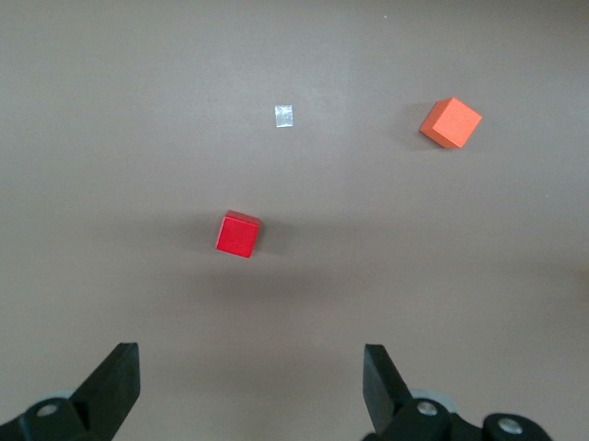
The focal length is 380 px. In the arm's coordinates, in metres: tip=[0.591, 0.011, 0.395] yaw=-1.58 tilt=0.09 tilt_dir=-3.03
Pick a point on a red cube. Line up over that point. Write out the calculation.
Red cube: at (237, 234)
Spot straight below the gripper: (267, 204)
Error right in the image ≈ -0.040 m
Error up in the image ≈ -0.032 m
Image right, in the arm's axes = (cos(yaw), sin(yaw)) = (cos(-1.58), sin(-1.58)) = (-0.009, -1.000)
Image up, in the arm's axes = (-sin(yaw), cos(yaw)) = (1.000, -0.009)
Move = error right × image right + error up × image up = -0.040 × (-0.009, -1.000) + (-0.032) × (1.000, -0.009) = (-0.032, 0.040) m
New position = tip + move = (0.591, 0.011) + (-0.032, 0.040) = (0.559, 0.051) m
Distance to move = √((-0.032)² + 0.040²) = 0.051 m
Lined up before the move (within 0.02 m)? 0.051 ≥ 0.02, so no
